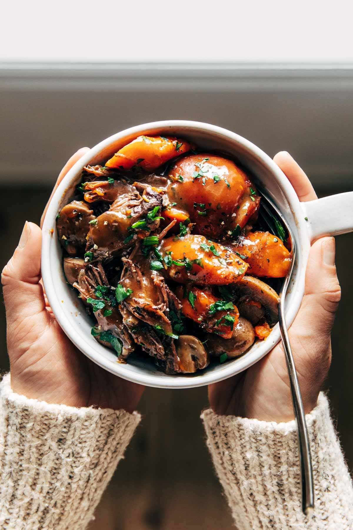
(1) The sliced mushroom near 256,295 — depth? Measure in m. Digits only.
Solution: 0.363
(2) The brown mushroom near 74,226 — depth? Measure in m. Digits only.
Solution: 0.361
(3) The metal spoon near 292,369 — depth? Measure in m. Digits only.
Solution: 0.356
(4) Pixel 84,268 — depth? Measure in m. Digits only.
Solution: 0.360
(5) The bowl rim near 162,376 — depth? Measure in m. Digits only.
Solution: 0.364
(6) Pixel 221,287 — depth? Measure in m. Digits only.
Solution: 0.360
